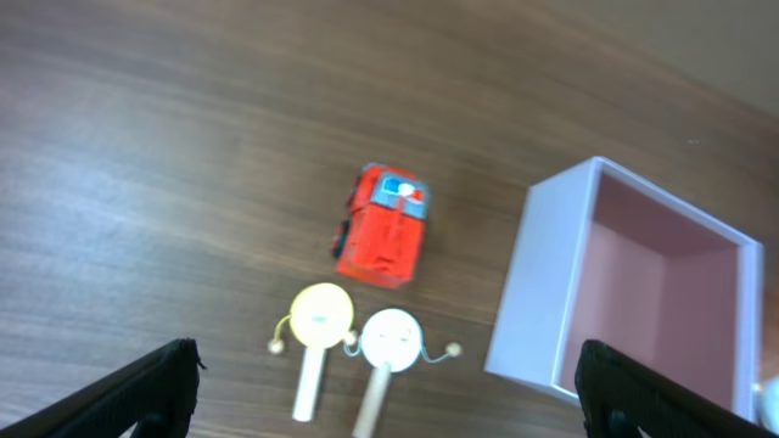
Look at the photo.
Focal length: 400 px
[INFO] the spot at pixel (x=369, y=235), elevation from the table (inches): 3
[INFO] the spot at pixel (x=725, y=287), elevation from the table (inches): 3
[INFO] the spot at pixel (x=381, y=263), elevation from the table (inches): 3
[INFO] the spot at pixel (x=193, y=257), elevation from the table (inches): 0
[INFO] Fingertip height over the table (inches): 9
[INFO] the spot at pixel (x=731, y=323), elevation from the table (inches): 3
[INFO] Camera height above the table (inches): 13
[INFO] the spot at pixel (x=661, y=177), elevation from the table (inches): 0
